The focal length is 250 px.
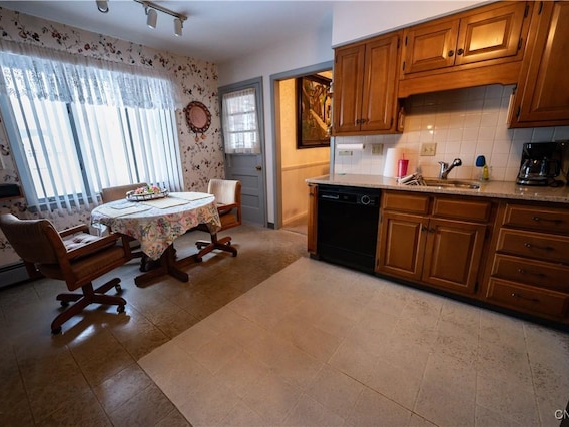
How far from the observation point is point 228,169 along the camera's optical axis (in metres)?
4.32

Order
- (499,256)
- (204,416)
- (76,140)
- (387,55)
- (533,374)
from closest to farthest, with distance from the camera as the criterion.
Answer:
1. (204,416)
2. (533,374)
3. (499,256)
4. (387,55)
5. (76,140)

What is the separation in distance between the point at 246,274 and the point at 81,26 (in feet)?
10.2

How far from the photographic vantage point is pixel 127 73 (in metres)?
2.94

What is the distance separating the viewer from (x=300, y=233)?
3747 millimetres

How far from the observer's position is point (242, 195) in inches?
167

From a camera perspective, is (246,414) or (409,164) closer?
(246,414)

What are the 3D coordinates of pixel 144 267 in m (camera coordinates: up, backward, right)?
(-0.58, -2.67, -1.52)

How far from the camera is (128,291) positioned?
227cm

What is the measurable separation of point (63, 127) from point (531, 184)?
425cm

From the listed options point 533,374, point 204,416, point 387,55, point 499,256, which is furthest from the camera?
point 387,55

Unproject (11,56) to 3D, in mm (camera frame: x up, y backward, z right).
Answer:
(1421, -2178, -2480)

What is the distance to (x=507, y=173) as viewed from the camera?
2.17 m

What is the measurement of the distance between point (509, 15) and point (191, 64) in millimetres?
3523

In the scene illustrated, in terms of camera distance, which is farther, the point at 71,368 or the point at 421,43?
the point at 421,43

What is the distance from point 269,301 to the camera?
2.11m

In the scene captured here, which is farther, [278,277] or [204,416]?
[278,277]

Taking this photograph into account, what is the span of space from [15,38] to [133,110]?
3.62ft

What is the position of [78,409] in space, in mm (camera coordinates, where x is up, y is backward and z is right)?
(-1005, -1245, -1058)

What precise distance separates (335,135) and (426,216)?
47.7 inches

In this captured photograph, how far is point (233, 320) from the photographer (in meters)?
1.88

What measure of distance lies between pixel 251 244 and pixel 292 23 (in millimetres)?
2619

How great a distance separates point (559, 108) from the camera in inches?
68.2
